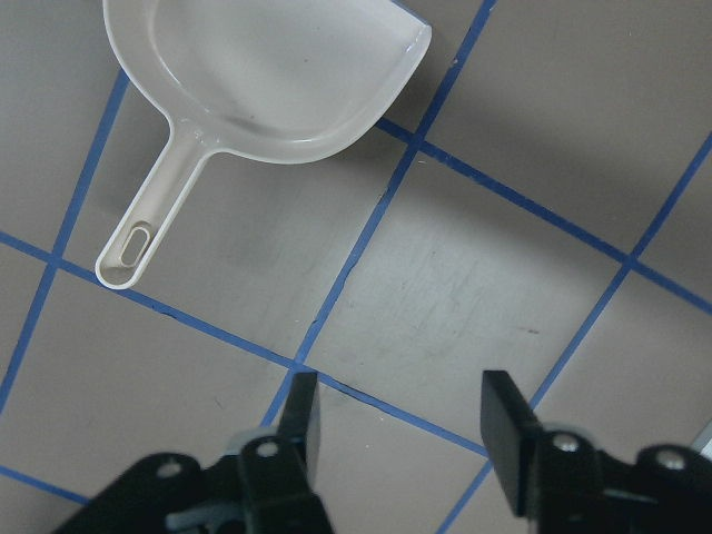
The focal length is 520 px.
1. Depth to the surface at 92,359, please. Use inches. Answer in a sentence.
The surface at 92,359 sits 19 in from the camera.
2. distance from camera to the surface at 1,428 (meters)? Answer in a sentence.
In this image, the depth of the surface at 1,428 is roughly 0.50 m.
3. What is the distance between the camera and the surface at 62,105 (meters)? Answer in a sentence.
Seen from the camera, the surface at 62,105 lies at a depth of 0.42 m.
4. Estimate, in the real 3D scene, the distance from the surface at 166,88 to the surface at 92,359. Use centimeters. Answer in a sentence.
The direct distance between the surface at 166,88 and the surface at 92,359 works out to 26 cm.
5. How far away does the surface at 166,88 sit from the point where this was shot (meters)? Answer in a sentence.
From the lens, the surface at 166,88 is about 0.42 m away.
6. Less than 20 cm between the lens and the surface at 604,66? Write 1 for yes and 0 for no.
0
